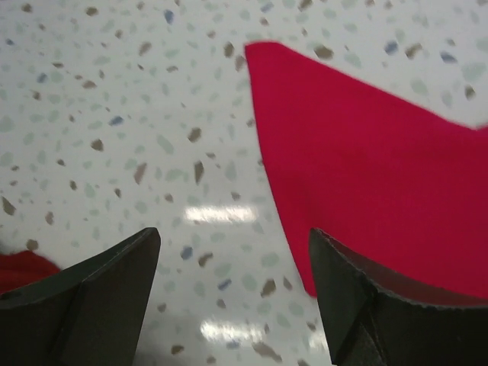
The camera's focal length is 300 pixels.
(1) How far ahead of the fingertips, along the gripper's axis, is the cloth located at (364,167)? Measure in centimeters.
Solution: 13.3 centimeters
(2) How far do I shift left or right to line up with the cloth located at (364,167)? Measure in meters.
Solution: 0.127 meters right
